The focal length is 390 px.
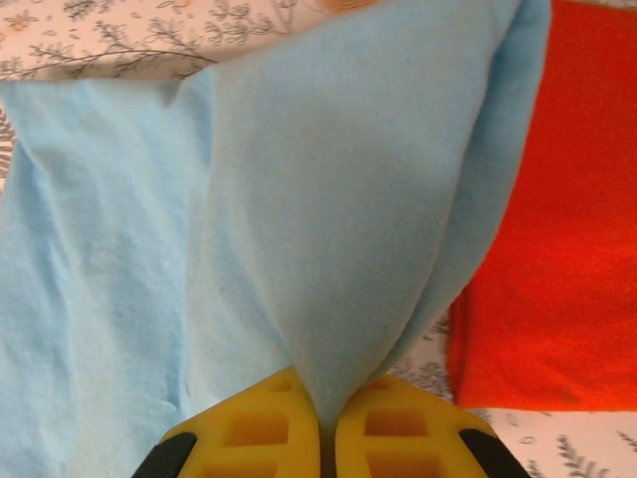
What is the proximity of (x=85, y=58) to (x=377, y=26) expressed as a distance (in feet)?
0.572

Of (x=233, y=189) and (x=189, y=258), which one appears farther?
(x=189, y=258)

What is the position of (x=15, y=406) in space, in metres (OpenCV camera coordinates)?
(-0.160, 0.088, 0.201)

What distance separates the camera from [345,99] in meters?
0.147

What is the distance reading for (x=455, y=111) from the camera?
0.125 meters

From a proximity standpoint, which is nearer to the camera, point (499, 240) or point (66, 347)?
point (499, 240)

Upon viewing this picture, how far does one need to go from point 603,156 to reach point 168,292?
0.227 m

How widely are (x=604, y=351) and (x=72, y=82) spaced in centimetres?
30.7

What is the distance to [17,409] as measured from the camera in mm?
201

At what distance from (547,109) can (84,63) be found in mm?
253

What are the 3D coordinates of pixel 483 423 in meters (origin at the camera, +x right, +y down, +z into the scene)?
(0.027, 0.031, 0.064)

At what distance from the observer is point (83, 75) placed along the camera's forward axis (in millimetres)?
221

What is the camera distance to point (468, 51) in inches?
5.47

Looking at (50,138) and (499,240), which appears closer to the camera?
(499,240)

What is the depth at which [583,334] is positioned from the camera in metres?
0.182

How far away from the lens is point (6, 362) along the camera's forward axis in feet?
0.666

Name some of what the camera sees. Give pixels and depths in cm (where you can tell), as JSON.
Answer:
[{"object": "blue cloth", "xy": [328, 199]}, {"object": "orange shirt", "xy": [557, 228], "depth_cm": 18.6}]

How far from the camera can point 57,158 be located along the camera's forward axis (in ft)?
0.692
